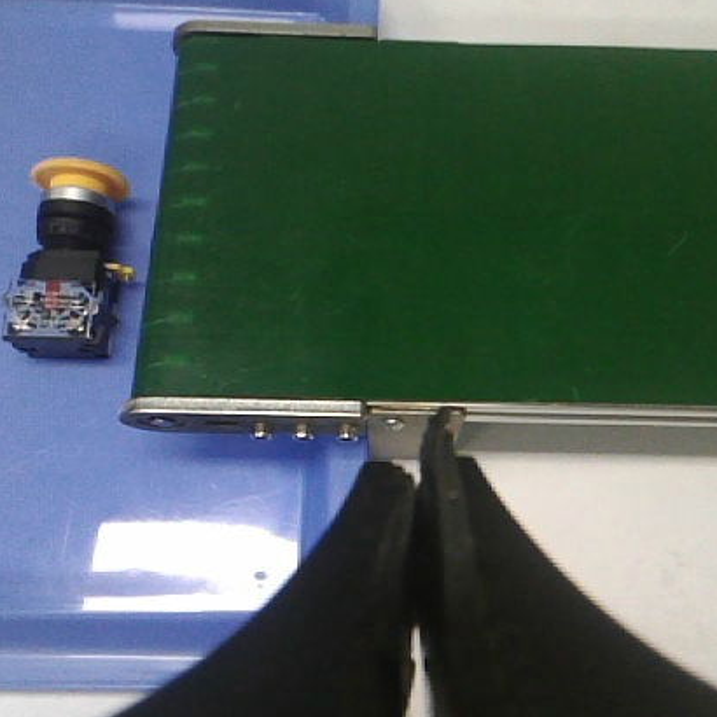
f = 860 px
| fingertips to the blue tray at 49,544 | 9.5 in |
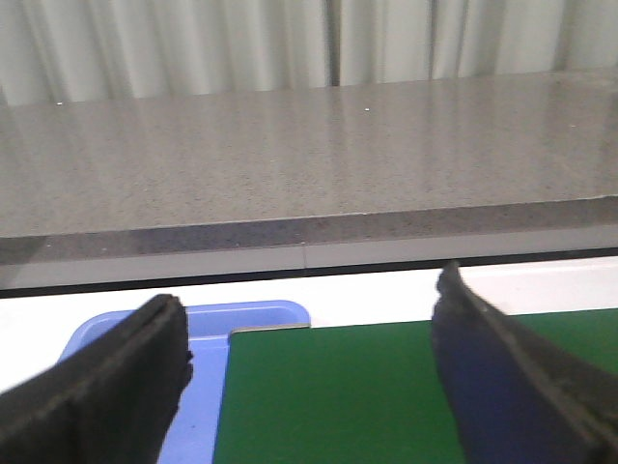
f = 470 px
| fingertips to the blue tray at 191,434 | 14.8 in |
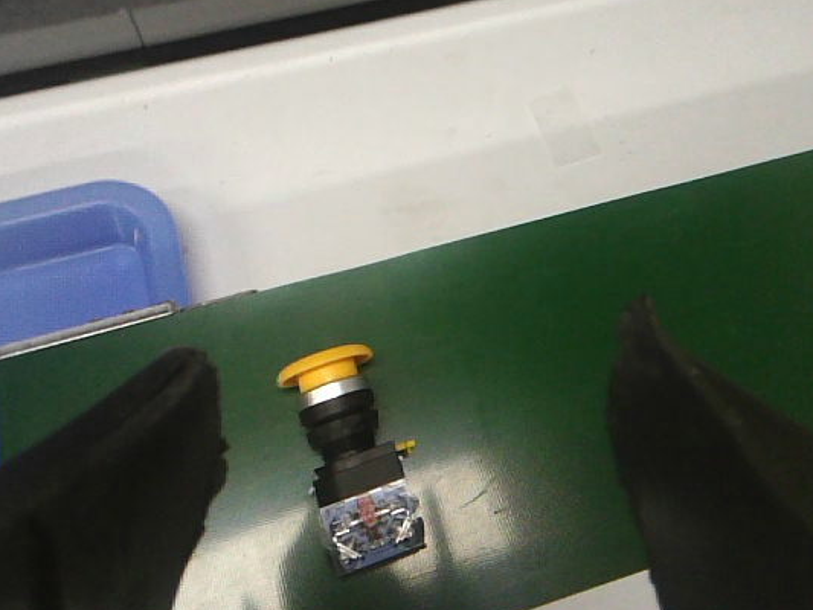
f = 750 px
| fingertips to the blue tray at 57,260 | 12.3 in |
